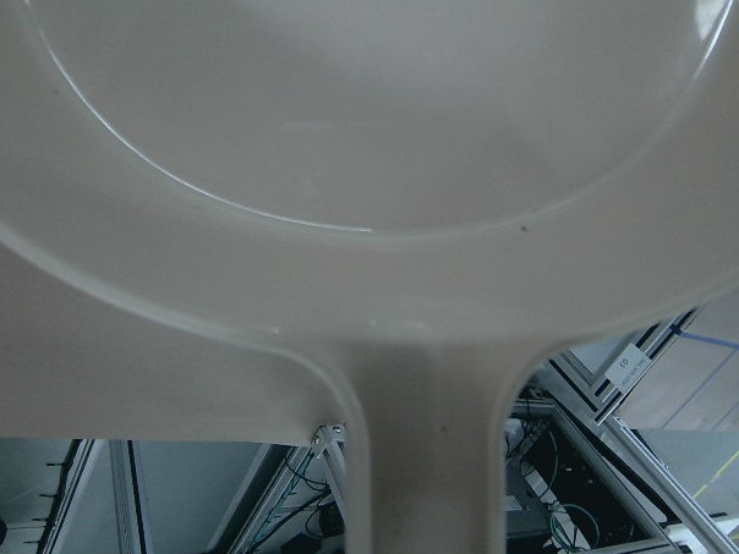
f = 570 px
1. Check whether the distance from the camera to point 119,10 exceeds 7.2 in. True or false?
False.
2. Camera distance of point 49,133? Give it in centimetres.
13.1 cm.
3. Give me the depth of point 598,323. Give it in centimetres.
12.5 cm.
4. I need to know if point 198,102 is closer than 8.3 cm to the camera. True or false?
False.
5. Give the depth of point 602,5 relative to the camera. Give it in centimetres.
14.6 cm.
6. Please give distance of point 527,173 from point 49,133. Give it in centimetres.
11.9 cm.
